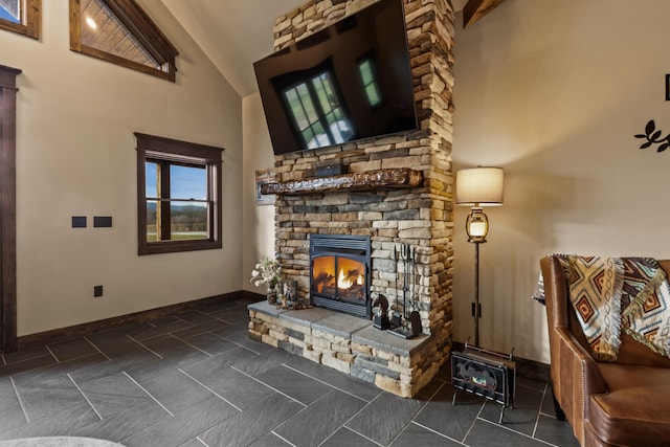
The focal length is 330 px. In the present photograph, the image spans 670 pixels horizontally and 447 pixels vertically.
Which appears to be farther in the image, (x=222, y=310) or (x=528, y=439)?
(x=222, y=310)

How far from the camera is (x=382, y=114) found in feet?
8.80

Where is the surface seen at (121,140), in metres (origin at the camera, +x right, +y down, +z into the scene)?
(-2.41, -0.93, 3.71)

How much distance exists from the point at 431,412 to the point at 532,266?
1379 millimetres

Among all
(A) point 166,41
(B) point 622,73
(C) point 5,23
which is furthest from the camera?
(A) point 166,41

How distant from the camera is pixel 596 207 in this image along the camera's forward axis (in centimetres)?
234

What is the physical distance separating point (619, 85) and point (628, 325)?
5.28 ft

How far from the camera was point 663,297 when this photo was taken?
188 centimetres

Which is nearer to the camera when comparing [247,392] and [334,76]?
[247,392]

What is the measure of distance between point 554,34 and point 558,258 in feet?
5.59

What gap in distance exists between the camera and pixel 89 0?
3580 millimetres

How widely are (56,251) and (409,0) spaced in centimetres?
404

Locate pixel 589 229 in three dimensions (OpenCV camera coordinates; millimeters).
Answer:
(1841, 45, 2371)

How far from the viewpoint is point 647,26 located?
2.19 meters

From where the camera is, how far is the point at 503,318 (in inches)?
108

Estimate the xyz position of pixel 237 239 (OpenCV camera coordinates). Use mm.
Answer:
(-1454, 233, 4879)

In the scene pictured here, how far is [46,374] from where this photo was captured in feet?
8.51

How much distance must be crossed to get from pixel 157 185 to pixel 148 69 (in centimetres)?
138

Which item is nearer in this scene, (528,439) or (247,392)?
(528,439)

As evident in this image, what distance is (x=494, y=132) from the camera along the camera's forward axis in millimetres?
2744

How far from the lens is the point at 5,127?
9.79 feet

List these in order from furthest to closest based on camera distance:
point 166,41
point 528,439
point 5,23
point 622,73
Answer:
point 166,41 → point 5,23 → point 622,73 → point 528,439

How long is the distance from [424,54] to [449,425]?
2.61m
